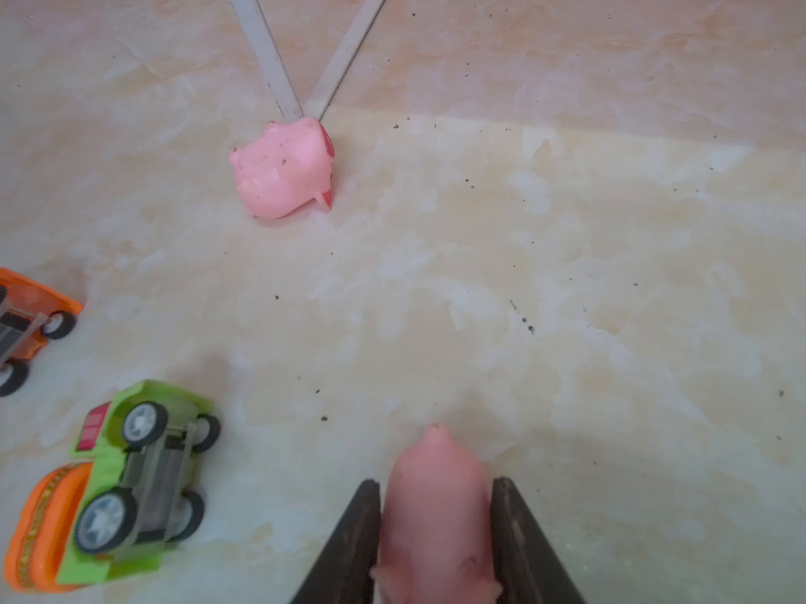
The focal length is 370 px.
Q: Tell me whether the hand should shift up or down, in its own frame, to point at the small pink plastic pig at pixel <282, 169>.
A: up
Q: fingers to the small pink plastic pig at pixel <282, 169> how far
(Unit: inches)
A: 4.8 inches
